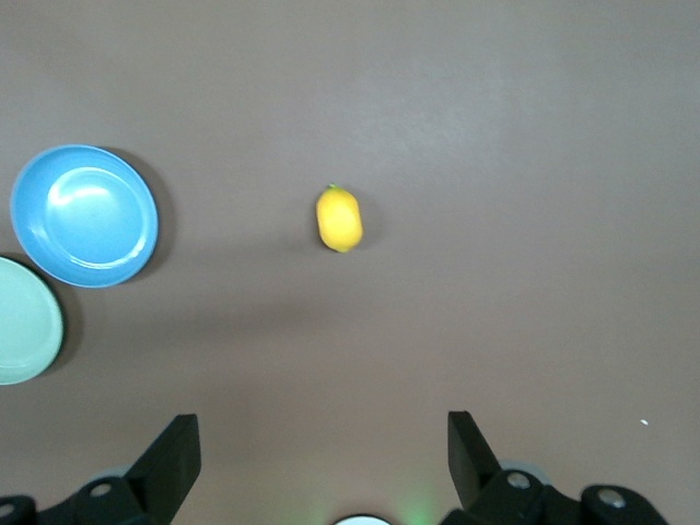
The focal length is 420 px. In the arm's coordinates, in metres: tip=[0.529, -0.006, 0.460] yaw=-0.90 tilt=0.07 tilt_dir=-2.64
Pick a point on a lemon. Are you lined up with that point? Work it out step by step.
Lemon: at (340, 219)
Spot straight below the gripper: (345, 249)
Gap right in the picture ≈ -0.005 m
Gap up in the picture ≈ 0.044 m
Picture right, in the arm's axes = (cos(yaw), sin(yaw)) = (cos(-0.90), sin(-0.90)) = (0.622, -0.783)
Picture up, in the arm's axes = (-sin(yaw), cos(yaw)) = (0.783, 0.622)
Move = gap right * picture right + gap up * picture up = -0.005 * (0.622, -0.783) + 0.044 * (0.783, 0.622) = (0.031, 0.031) m
New position = tip + move = (0.529, -0.006) + (0.031, 0.031) = (0.560, 0.025) m
Distance to move = sqrt(0.031^2 + 0.031^2) = 0.044 m
Lined up (within 0.02 m)? 0.044 >= 0.02, so no
